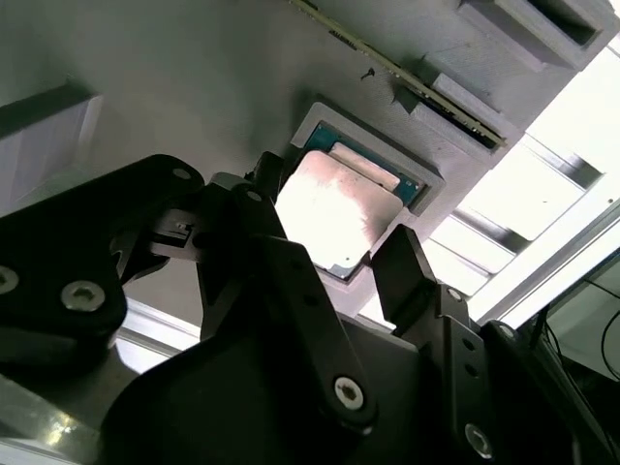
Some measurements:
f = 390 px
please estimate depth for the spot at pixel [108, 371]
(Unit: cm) 6.3 cm
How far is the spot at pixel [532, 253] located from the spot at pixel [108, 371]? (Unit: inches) 7.2 in
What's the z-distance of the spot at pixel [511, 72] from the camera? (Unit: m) 0.133 m
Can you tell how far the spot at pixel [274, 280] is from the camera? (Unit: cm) 8.2 cm
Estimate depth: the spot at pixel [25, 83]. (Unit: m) 0.140 m
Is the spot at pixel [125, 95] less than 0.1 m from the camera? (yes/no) No
